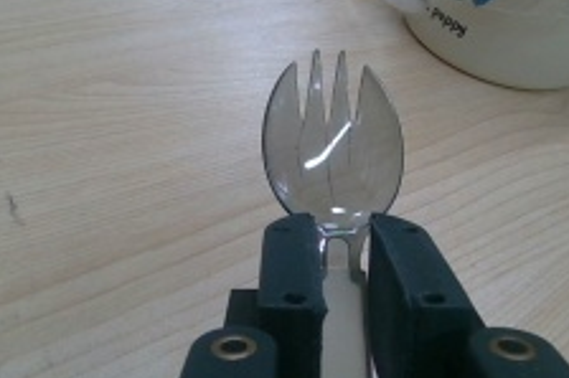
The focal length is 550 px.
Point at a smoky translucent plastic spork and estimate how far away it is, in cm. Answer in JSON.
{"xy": [334, 158], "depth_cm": 13.5}
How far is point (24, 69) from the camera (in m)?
0.266
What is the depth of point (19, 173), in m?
0.225
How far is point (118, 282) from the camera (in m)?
0.201
